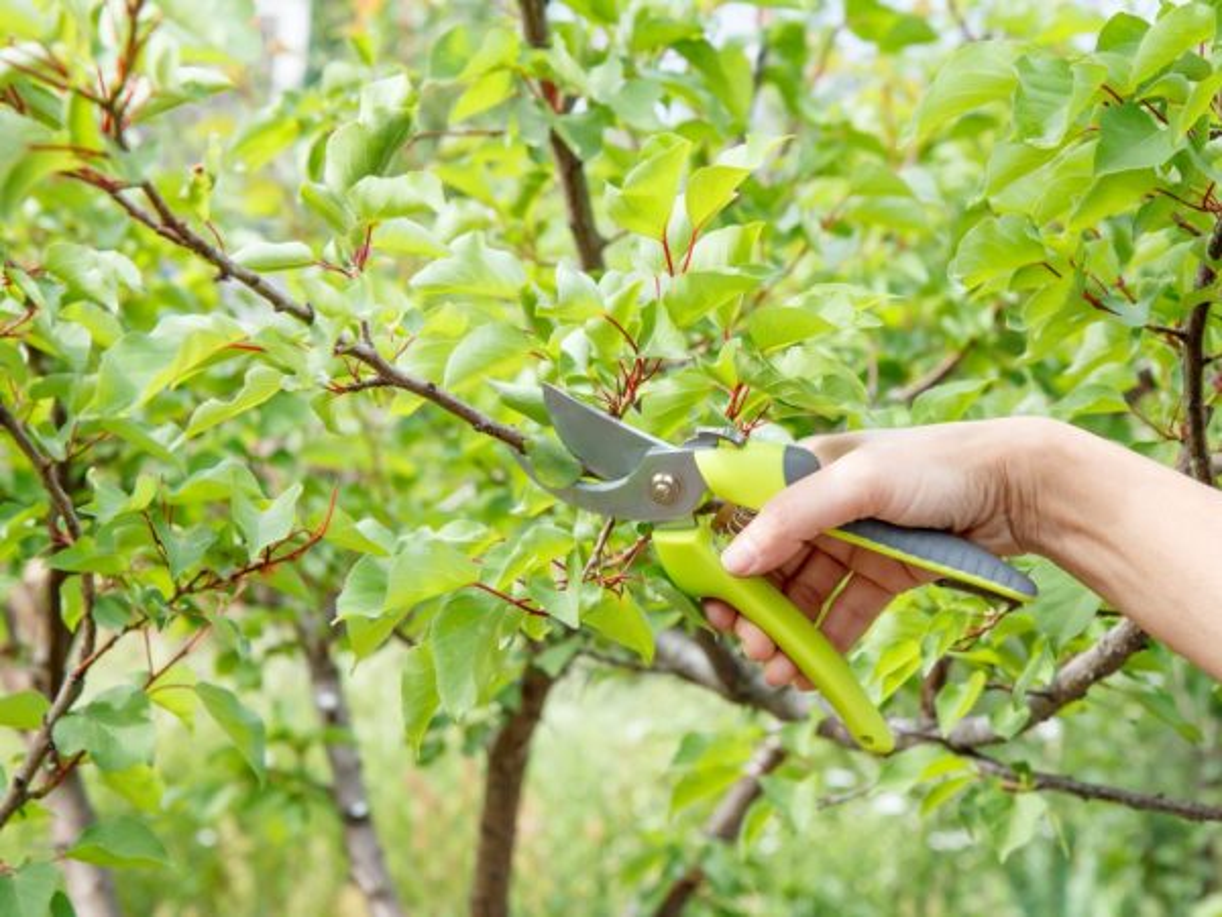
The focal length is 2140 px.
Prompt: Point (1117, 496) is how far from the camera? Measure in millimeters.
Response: 814 millimeters

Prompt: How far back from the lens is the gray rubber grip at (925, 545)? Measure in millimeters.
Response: 807 millimeters

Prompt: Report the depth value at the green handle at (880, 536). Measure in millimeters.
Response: 816 millimeters

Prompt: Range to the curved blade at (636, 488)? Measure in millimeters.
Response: 813 millimeters

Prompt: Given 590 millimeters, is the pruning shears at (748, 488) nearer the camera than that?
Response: no

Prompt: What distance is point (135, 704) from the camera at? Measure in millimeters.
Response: 845 millimeters

